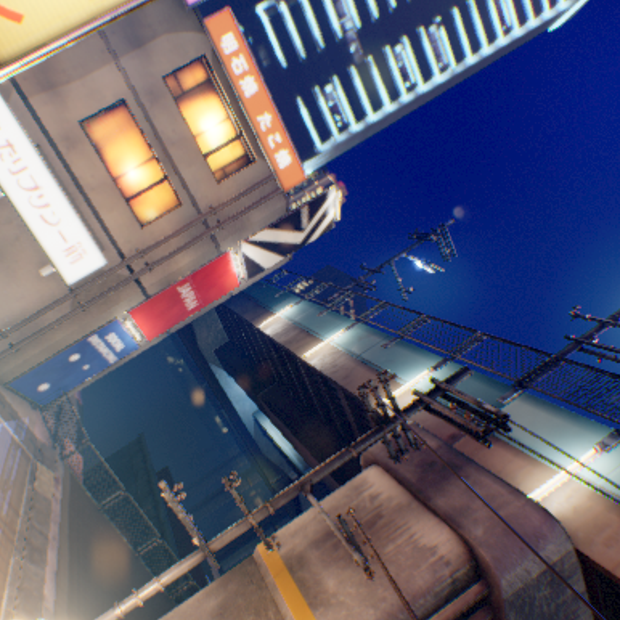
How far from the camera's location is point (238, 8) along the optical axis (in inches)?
1696

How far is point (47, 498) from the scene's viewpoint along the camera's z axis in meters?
13.7

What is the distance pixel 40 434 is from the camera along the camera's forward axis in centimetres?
1679

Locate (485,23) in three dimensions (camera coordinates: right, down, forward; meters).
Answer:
(16.16, -27.22, 53.13)

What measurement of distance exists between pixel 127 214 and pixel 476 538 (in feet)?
43.9

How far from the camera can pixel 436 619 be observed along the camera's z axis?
8.54 metres

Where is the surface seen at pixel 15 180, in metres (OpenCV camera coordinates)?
(-8.94, -3.90, 14.51)

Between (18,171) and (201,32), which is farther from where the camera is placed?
(201,32)

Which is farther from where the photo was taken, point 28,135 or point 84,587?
point 28,135

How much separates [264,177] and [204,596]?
1314 cm

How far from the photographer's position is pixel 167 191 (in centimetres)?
1726

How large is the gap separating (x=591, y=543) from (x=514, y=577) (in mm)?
1473

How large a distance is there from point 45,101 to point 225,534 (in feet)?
44.2

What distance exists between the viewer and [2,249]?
48.8ft

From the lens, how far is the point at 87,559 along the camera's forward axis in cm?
1389

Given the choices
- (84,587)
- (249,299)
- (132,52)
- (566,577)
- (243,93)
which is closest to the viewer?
(566,577)

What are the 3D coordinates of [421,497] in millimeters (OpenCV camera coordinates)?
(2039, 3591, 10093)

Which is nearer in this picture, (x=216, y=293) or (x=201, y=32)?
(x=201, y=32)

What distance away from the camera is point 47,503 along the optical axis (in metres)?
13.5

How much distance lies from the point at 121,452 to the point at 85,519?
75.0ft

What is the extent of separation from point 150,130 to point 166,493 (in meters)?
12.3

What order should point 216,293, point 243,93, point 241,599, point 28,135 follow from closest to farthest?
point 241,599 < point 28,135 < point 243,93 < point 216,293

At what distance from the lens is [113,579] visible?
14.9 meters
